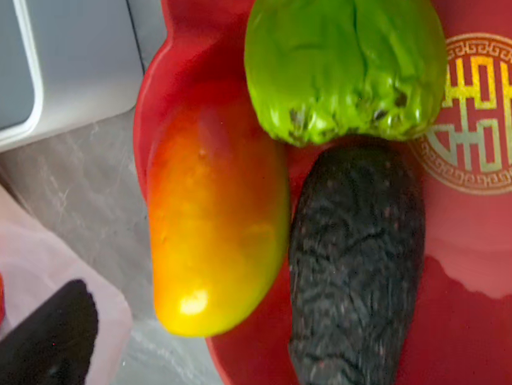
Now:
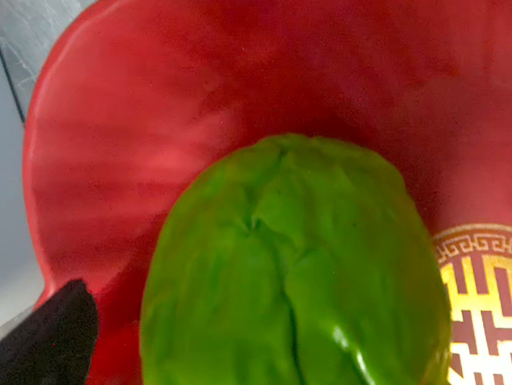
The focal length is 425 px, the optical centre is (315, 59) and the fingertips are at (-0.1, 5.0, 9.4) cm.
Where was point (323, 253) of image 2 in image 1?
out of view
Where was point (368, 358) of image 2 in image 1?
[398, 38]
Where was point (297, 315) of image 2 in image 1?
[357, 6]
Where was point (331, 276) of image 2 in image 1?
out of view
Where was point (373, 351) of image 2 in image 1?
[401, 35]
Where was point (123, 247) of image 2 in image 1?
[219, 27]
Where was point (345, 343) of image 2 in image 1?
[385, 27]
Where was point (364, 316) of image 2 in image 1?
[397, 16]
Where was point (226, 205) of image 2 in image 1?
out of view
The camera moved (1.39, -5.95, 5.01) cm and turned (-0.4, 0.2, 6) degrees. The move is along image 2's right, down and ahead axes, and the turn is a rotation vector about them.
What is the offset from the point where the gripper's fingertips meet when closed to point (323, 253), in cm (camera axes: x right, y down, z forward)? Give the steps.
Match in image 1: out of view, so can't triangulate
Depth ~ 8.1 cm
Right of the camera ~ 0.2 cm
Down from the camera ~ 3.4 cm
From the fingertips = (right, down, depth) - fingertips = (0.2, 3.4, 8.1) - (-0.1, 5.0, 9.4) = (0.3, -1.6, -1.3) cm
Is that point where the fingertips would close? no
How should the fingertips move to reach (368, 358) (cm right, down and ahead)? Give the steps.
Match in image 1: (398, 38)
Lens distortion: small
Corrected for the turn = (398, 38) rotated by (0.4, -0.2, -6) degrees = (394, 27)
Shift in y = 27 - 358 = -331 px
Pixels from centre = 27 - 59 = -32 px
Depth = (focal length * move down - pixels from centre * move ahead) / shift = (425 * (-5.95) - (-32) * 5.01) / (-331) = (-2528.75 - (-160.32)) / (-331) = -2368.43 / (-331) = 7.2 cm
Right of the camera ~ 0.9 cm
Down from the camera ~ 4.7 cm
From the fingertips = (right, down, depth) - fingertips = (0.9, 4.7, 7.2) - (-0.1, 5.0, 9.4) = (1.0, -0.3, -2.2) cm
Is that point where the fingertips would close? maybe
